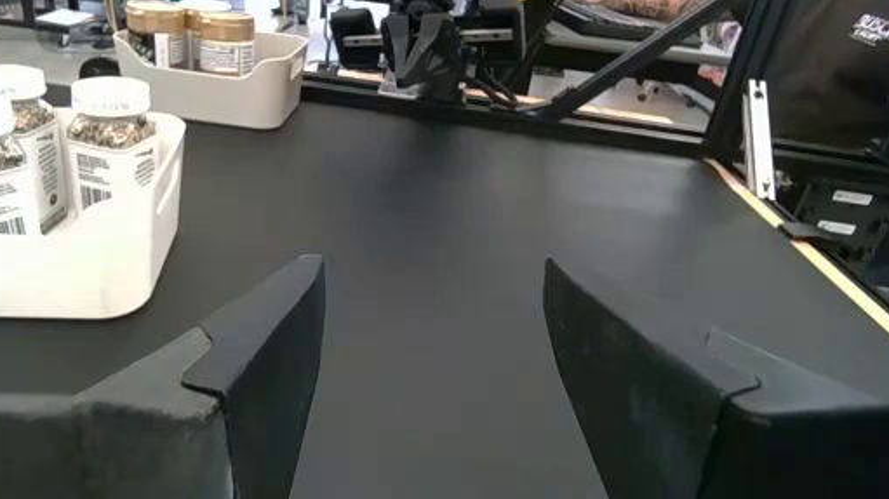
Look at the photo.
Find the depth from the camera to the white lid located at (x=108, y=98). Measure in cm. The depth is 33.6 cm.
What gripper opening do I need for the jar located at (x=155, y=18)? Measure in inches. About 2.4 in across.
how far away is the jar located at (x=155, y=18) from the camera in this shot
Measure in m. It's roughly 0.586 m from the lens.
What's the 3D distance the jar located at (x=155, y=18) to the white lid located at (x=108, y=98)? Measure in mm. About 289 mm, straight-line.
